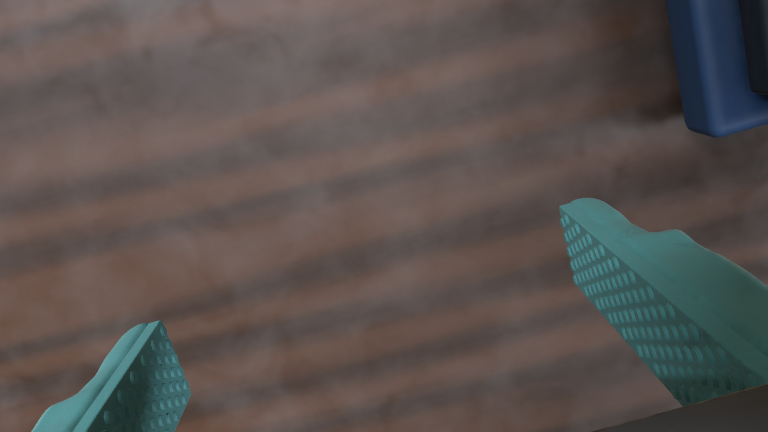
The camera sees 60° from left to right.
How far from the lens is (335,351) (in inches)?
17.05

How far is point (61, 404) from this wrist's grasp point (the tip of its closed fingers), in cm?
7.9

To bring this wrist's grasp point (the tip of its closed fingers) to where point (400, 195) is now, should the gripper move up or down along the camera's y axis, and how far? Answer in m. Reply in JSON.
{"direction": "up", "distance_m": 0.036}

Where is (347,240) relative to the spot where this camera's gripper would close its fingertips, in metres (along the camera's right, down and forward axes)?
(-0.019, -0.008, 0.230)

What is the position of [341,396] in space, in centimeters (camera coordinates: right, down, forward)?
(-2.8, 11.9, 44.2)

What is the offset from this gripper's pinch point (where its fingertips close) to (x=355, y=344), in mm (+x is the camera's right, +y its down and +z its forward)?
(-15, 59, 248)

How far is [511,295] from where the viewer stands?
1.405 ft

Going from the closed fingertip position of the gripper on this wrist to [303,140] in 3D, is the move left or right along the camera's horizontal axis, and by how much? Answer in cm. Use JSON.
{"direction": "left", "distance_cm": 4.4}

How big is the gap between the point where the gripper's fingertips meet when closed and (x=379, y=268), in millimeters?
235

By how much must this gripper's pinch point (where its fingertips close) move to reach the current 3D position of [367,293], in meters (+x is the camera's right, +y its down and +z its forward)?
(-0.007, 0.025, 0.239)

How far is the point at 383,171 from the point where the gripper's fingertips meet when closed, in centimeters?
22.5

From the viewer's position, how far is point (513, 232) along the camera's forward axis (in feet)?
1.368

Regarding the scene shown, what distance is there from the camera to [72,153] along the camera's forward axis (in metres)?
0.393

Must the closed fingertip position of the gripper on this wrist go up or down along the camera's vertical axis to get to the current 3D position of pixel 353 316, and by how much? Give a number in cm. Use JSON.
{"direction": "down", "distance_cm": 4.0}

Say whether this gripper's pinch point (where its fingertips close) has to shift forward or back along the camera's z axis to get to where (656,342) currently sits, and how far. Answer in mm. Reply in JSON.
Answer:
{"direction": "back", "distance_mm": 55}

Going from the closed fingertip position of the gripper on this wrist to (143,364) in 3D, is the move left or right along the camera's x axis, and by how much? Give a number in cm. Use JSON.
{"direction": "left", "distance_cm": 5.5}

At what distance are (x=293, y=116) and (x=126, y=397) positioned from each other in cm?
26.2

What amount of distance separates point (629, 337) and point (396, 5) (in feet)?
0.916

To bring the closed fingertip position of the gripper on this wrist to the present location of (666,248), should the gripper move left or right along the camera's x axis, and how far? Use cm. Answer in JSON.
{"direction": "right", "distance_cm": 6.0}

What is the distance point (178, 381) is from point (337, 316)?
9.78 inches
